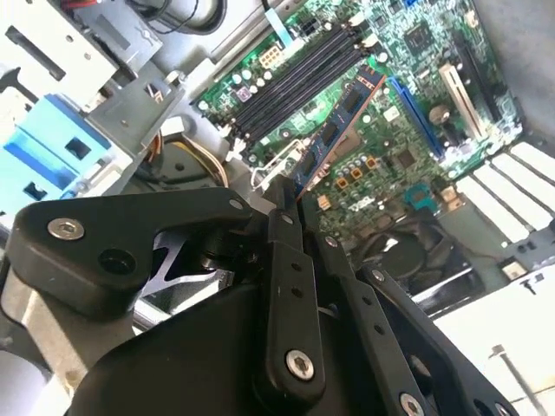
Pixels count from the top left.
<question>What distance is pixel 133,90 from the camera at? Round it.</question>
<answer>25 centimeters</answer>
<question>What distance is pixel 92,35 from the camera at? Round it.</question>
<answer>26 centimeters</answer>
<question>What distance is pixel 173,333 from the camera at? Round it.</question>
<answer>6 centimeters</answer>
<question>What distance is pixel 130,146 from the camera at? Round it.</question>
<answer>21 centimeters</answer>
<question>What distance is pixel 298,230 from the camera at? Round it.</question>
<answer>12 centimeters</answer>
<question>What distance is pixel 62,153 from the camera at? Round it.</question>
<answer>19 centimeters</answer>
